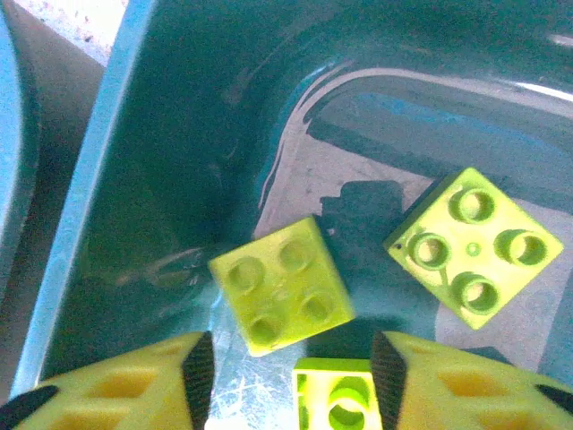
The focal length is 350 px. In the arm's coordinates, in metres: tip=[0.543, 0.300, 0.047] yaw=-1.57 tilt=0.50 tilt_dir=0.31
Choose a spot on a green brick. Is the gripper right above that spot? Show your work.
Green brick: pixel (336, 399)
Where the gripper would land: (297, 338)
Error right in the picture ≈ 0.010 m
Error up in the picture ≈ -0.019 m
Picture right, in the arm's axes = (cos(yaw), sin(yaw)) = (cos(-1.57), sin(-1.57)) = (0.001, -1.000)
Picture up, in the arm's axes = (-sin(yaw), cos(yaw)) = (1.000, 0.001)
Move = error right × picture right + error up × picture up = 0.010 × (0.001, -1.000) + (-0.019) × (1.000, 0.001) = (-0.019, -0.010) m
Target = tip + move = (0.543, 0.300) + (-0.019, -0.010) = (0.524, 0.290) m
Distance to move = √((-0.019)² + (-0.010)²) = 0.021 m
Lined up (within 0.02 m)? 0.021 ≥ 0.02, so no
